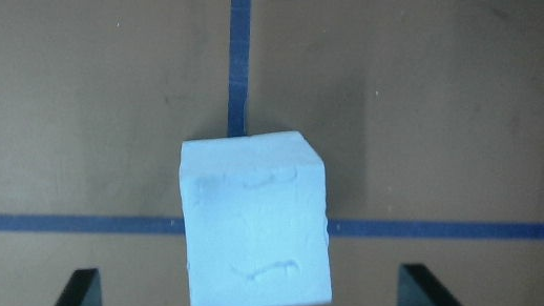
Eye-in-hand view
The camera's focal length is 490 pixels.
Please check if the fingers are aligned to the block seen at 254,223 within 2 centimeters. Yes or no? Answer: Yes.
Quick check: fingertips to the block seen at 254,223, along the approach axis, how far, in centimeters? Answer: About 4 centimeters.
